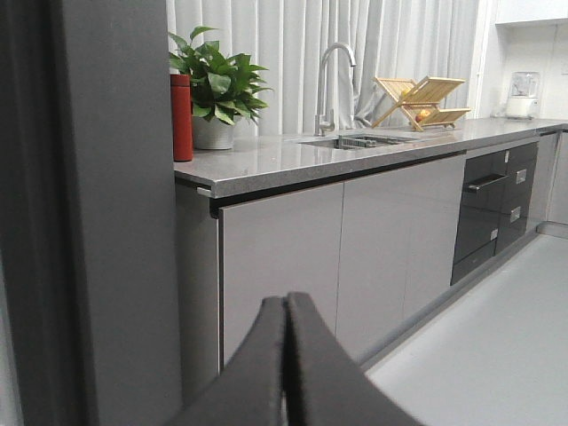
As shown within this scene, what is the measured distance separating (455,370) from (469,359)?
10.9 centimetres

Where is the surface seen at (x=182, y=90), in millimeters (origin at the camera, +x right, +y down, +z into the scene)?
(-261, -281, 1084)

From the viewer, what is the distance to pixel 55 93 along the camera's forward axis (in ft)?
1.358

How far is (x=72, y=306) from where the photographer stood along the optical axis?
46.0 centimetres

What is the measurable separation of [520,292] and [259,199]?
2.044 meters

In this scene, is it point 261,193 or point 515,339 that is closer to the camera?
point 261,193

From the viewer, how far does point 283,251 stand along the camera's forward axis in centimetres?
112.8

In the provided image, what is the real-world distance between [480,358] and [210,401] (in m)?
2.097

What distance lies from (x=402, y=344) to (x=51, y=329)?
169.9 centimetres

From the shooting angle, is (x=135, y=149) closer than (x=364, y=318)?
Yes

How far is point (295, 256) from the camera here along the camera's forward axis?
1.161 metres

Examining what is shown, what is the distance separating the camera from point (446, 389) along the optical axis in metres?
1.697

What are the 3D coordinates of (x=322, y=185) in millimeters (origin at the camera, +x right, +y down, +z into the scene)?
(99, -50, 1219)

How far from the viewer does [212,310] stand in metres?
1.002

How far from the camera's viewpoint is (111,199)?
69.1 cm

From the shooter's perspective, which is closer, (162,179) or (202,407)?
(202,407)

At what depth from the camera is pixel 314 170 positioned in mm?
1155

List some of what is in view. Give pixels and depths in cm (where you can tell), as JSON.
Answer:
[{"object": "red bottle", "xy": [181, 116], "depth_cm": 109.9}, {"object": "sink", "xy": [355, 140]}, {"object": "plant", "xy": [217, 85], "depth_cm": 115.4}]
